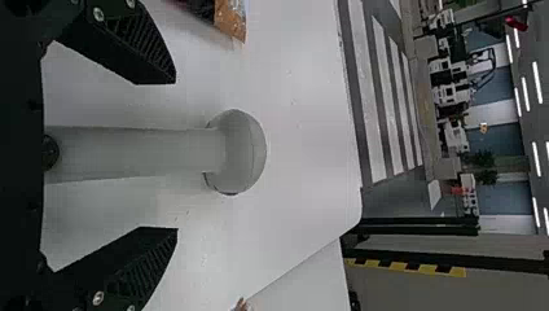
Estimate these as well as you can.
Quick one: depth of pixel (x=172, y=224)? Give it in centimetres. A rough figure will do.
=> The distance between the lens and pixel (x=172, y=224) is 23 cm.
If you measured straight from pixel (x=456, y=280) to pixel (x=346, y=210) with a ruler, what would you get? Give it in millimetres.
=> Measured point to point, pixel (x=456, y=280) and pixel (x=346, y=210) are 1827 mm apart.
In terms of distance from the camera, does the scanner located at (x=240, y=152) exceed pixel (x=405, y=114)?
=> no
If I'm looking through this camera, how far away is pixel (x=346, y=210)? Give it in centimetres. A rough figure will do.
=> Relative to the camera, pixel (x=346, y=210) sits at a depth of 51 cm.
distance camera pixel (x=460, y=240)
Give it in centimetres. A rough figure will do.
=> Pixel (x=460, y=240) lies at roughly 225 cm from the camera.
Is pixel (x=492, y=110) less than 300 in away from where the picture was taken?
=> no
